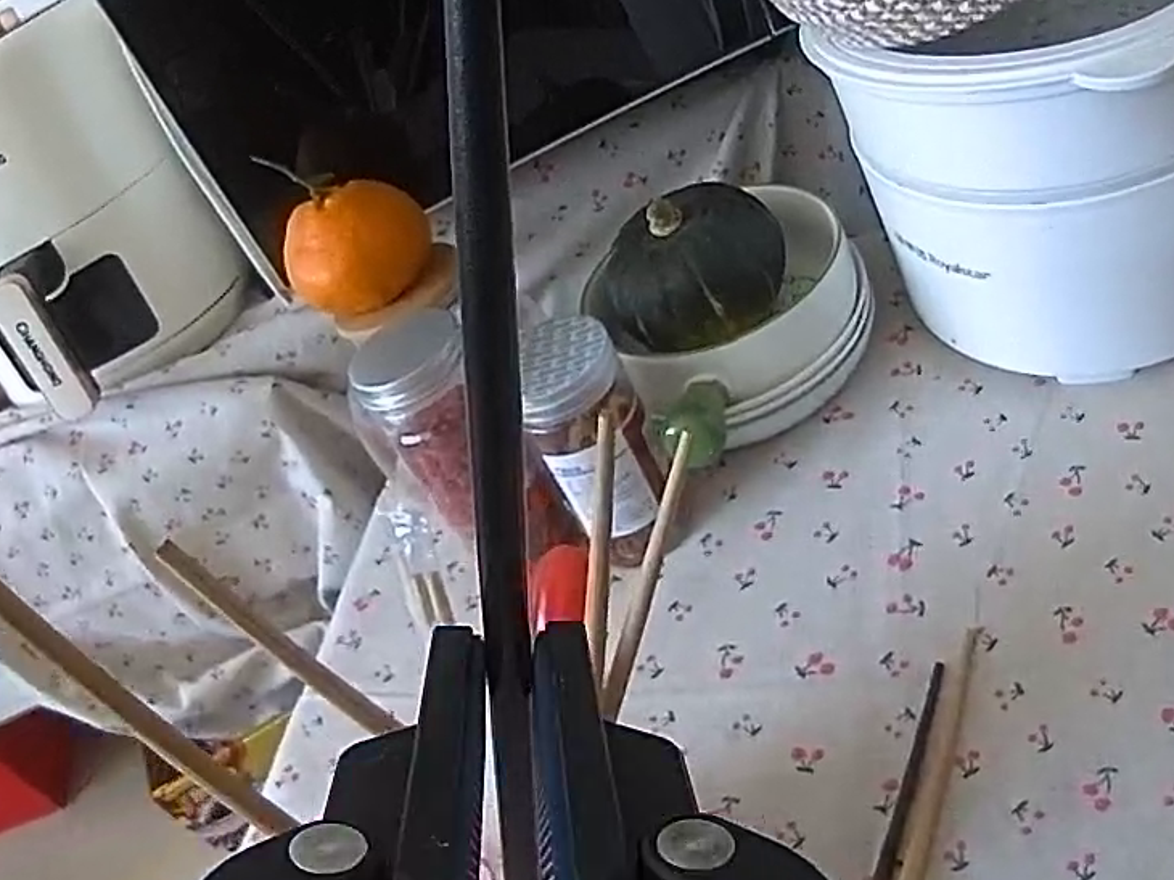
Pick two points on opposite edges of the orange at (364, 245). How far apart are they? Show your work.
Physical size ≈ 8.1 cm
Edge pixels: (304, 302), (413, 200)
Apparent size = √((413 − 304)² + (302 − 200)²) = 149 px
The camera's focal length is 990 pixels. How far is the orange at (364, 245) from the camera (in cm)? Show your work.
Distance = focal length × physical size ÷ apparent size = 990 × 8.1 ÷ 149 = 53.8 cm
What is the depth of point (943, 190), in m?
0.402
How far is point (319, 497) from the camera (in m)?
0.719
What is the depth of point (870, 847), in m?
0.324
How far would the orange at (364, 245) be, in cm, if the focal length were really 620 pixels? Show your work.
Distance = focal length × physical size ÷ apparent size = 620 × 8.1 ÷ 149 = 33.7 cm
